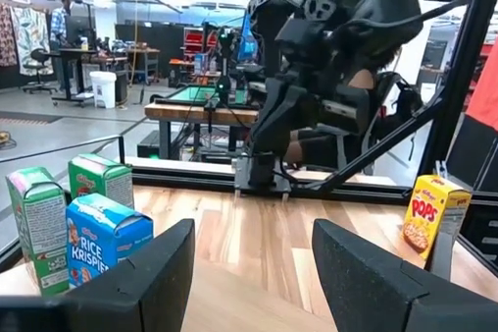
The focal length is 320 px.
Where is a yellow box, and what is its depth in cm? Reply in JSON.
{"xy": [439, 199], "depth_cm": 50.1}
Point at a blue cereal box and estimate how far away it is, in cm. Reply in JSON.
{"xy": [111, 230], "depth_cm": 25.4}
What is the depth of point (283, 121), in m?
0.391
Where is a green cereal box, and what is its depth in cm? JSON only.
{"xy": [100, 176], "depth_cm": 35.9}
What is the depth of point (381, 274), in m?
0.068
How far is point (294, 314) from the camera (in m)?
0.348
